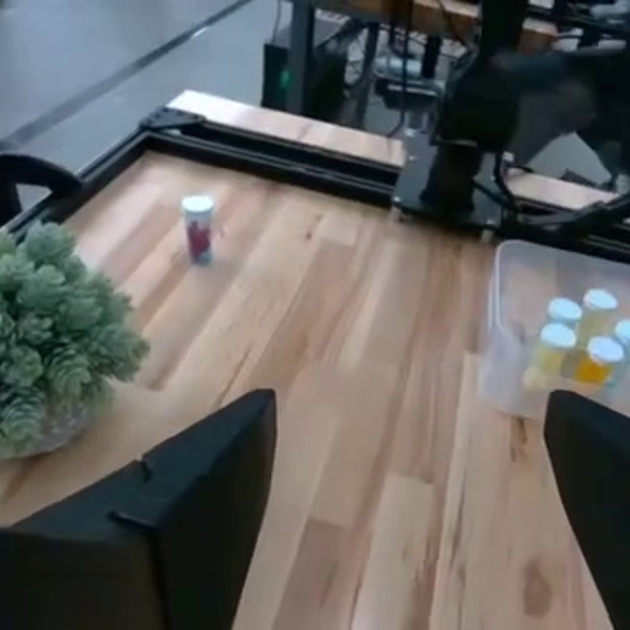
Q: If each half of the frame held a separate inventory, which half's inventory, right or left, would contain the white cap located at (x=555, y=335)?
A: Right.
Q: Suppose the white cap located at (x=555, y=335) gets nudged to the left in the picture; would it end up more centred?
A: Yes.
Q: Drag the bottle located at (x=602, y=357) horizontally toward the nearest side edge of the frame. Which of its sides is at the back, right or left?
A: Left.
